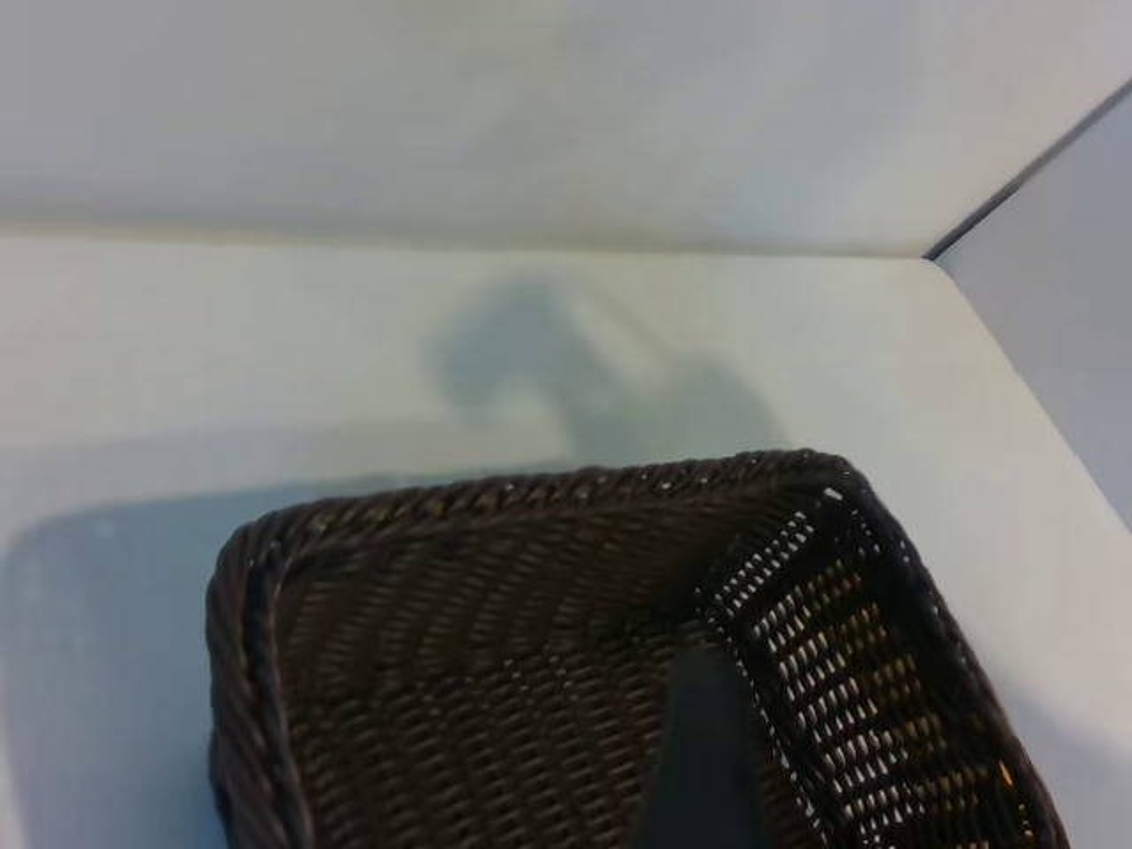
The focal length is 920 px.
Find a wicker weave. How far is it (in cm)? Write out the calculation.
Position in the image: (443, 662)
Endpoints: (637, 469), (637, 814)
Apparent span = 814 − 469 = 345 px
Physical span ≈ 12.6 cm
Depth = focal length × physical span ÷ apparent span = 920 × 12.6 ÷ 345 = 33.6 cm
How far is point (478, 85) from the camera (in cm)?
36.9
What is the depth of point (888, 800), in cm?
35.2
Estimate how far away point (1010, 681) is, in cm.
48.9
